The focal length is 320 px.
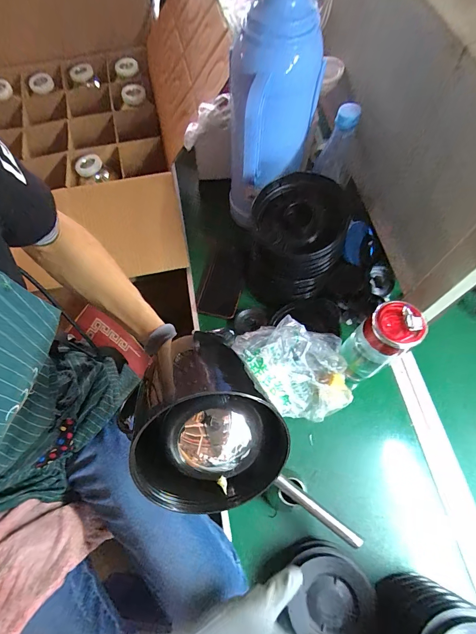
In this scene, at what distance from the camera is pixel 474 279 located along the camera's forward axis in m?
0.414

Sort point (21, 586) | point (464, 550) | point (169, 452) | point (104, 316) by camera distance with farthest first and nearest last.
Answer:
point (104, 316)
point (464, 550)
point (21, 586)
point (169, 452)

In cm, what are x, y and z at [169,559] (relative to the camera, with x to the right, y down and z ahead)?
(-8.1, 28.8, 32.7)

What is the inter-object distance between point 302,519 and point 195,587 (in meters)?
0.196

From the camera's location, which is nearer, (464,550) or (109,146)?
(464,550)

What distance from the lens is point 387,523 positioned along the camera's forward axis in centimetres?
45.8

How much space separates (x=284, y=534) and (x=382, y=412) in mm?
255

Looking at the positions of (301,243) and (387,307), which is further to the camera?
(301,243)

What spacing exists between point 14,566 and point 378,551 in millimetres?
496

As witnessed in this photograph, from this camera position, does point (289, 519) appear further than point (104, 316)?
No

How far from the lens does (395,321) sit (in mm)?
440

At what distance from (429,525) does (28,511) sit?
0.597 m

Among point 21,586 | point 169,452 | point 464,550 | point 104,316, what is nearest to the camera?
point 169,452

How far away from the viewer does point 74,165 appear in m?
0.716

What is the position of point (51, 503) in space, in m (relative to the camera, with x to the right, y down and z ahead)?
(-0.291, 0.293, 0.427)

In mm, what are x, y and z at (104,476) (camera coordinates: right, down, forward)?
(-189, 227, 397)

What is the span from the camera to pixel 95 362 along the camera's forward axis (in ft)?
1.578

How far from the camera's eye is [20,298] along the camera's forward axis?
24.5cm

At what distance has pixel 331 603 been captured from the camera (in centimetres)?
37.3

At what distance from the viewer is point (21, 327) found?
25.6 centimetres

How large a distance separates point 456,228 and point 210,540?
561mm

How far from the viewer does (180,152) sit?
77.0cm

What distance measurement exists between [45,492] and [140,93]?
2.873ft
